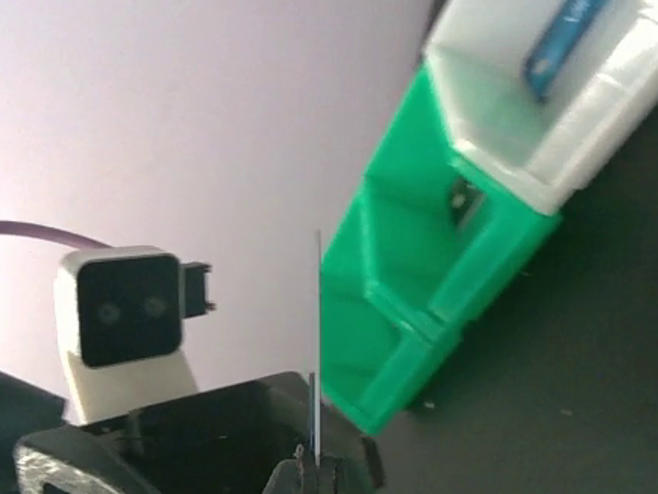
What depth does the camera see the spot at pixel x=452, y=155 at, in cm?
35.6 centimeters.
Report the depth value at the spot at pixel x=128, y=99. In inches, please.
Somewhere near 28.1 inches.
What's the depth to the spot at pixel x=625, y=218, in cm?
I'd estimate 32.2 centimeters.
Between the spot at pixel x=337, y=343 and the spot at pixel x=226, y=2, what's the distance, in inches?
~18.6 inches
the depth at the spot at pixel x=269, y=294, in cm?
About 74.6 centimeters from the camera.
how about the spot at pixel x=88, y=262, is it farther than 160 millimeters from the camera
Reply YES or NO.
YES
